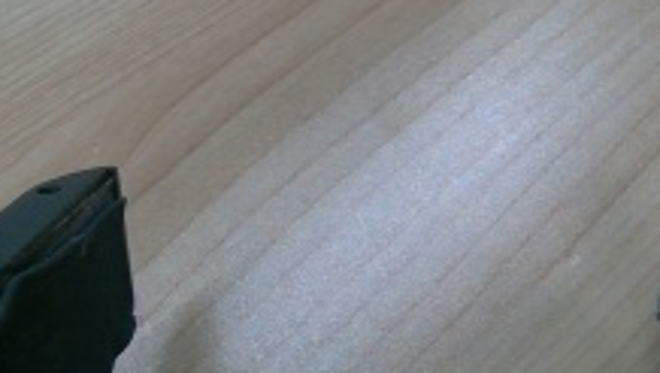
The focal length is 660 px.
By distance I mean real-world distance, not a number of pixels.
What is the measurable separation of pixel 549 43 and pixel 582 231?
0.043 m

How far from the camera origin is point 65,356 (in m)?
0.080

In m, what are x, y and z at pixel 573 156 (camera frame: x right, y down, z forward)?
(0.046, -0.006, 0.123)

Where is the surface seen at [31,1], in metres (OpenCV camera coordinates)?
(-0.068, -0.042, 0.153)

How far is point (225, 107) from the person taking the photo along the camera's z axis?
0.443 feet

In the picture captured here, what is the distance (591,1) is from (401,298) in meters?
0.079

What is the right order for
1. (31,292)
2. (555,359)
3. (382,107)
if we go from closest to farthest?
(31,292) < (555,359) < (382,107)

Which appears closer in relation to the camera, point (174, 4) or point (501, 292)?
point (501, 292)

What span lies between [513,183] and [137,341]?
0.073 metres

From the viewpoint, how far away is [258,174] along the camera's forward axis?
0.417 feet

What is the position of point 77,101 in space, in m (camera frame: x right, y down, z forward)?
(-0.052, -0.017, 0.139)

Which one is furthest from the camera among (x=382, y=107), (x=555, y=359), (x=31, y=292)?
(x=382, y=107)

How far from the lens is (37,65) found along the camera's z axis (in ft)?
0.473

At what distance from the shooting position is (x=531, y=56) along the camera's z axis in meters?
0.135

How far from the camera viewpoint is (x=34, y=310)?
0.244 feet

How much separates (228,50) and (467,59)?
0.165 ft

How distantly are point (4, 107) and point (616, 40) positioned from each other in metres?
0.128

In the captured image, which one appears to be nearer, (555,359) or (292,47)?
(555,359)

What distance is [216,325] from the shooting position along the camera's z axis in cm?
11.3

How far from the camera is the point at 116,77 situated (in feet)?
0.462

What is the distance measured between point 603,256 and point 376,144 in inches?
1.83

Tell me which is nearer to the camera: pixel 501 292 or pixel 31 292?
pixel 31 292

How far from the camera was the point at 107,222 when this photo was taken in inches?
3.59
